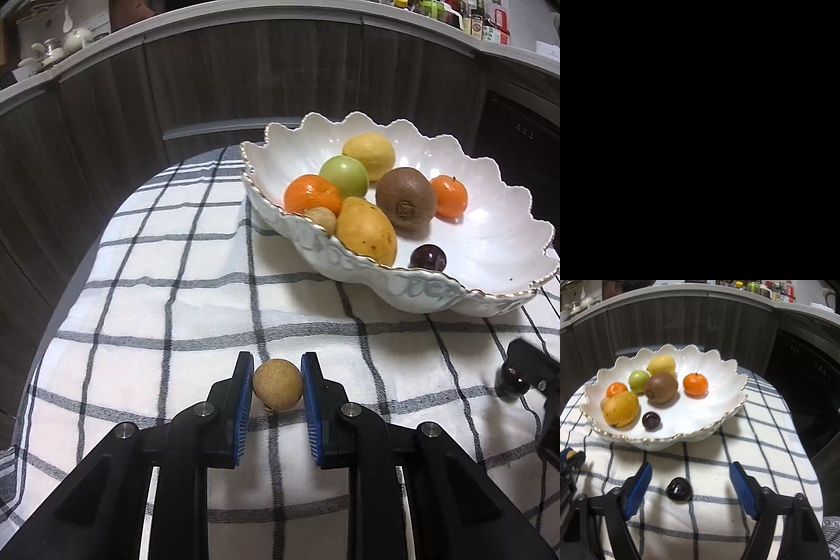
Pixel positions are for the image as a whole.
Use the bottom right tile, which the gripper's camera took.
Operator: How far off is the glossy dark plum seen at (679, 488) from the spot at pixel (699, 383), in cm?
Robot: 17.5
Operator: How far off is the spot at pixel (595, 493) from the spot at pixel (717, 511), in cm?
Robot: 16.1
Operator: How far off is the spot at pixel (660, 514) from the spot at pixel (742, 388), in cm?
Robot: 20.2
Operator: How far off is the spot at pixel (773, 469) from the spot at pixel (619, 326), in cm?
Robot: 94.8
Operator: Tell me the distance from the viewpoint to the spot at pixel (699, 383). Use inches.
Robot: 9.1
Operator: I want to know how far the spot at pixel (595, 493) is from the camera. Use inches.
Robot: 4.5
